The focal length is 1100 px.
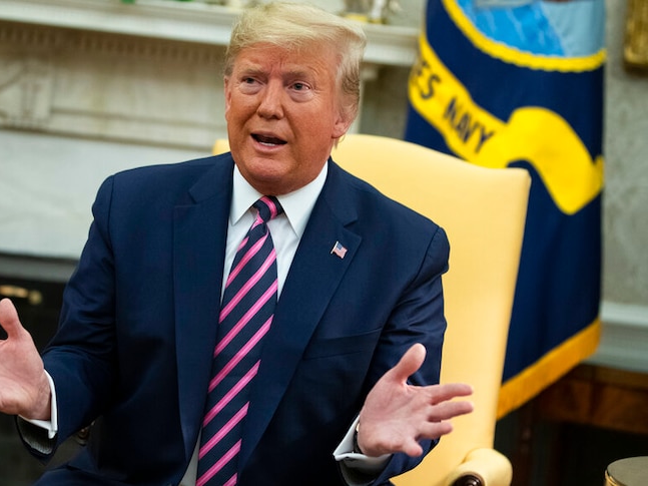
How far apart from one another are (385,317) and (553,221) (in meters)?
1.82

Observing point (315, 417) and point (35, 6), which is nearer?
point (315, 417)

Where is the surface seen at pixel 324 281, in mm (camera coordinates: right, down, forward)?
(0, 66, 1920)

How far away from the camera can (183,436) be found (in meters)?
1.84

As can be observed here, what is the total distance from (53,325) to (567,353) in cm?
189

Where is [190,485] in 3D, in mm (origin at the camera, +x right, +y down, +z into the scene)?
(-233, 423, 1913)

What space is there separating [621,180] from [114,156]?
2.01m

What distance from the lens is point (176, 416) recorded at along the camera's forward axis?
74.8 inches

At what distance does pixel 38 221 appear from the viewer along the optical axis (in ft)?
14.6

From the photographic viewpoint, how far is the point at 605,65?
3.88 metres

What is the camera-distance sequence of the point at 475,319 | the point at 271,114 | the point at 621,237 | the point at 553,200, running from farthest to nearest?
the point at 621,237
the point at 553,200
the point at 475,319
the point at 271,114

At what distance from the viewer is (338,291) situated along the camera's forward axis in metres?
1.93

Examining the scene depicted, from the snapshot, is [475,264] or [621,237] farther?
[621,237]

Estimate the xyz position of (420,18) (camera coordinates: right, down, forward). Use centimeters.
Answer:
(38, -89, 435)

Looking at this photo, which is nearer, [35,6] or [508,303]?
[508,303]

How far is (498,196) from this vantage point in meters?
2.41

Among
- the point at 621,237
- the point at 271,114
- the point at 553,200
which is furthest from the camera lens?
the point at 621,237

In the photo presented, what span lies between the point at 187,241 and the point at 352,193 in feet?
1.08

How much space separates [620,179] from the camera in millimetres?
4255

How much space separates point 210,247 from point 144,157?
2.59 m

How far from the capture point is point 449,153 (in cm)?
368

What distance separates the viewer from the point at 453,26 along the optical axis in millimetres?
3651

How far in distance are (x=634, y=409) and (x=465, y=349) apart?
1.68 metres
